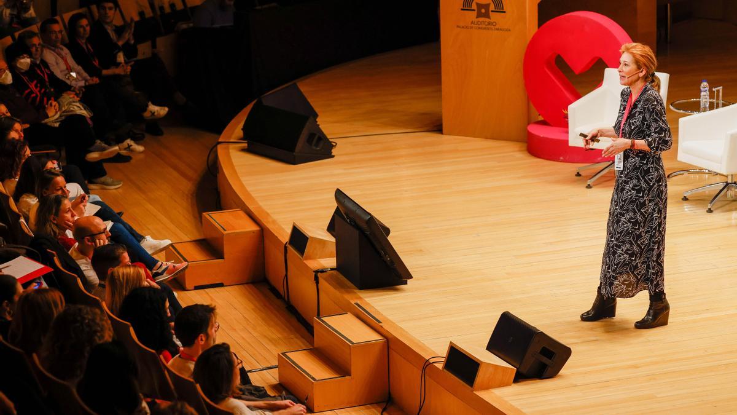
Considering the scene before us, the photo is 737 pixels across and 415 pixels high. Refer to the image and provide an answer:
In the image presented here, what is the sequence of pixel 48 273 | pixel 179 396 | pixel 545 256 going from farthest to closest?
pixel 545 256 → pixel 48 273 → pixel 179 396

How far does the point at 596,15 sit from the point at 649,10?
6345 mm

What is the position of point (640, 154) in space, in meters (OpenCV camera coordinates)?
(1.12, -0.22, 8.19)

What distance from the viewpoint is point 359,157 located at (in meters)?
13.9

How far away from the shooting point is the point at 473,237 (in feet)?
35.1

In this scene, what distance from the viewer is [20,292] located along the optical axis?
7.46 m

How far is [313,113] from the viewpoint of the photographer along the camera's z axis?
1497 cm

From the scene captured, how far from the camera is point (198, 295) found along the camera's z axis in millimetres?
11211

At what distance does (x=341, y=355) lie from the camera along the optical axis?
28.7 feet

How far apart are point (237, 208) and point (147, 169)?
3046 millimetres

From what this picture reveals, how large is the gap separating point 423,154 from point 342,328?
507cm

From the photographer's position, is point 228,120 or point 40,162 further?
point 228,120

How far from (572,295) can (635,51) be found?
1511 mm

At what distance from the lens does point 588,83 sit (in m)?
16.8

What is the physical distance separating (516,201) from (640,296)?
2.70 m

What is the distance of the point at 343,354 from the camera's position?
8.70 metres

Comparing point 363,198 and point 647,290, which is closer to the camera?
point 647,290

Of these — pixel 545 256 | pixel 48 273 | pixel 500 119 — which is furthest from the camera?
pixel 500 119

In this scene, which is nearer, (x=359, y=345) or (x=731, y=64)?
(x=359, y=345)

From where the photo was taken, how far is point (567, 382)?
7.62m

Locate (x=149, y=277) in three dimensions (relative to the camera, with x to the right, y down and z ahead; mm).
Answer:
(-969, 310, 8828)

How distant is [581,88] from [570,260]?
6.73 m

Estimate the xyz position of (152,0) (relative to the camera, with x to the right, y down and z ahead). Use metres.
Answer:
(-1.97, -1.89, 18.25)
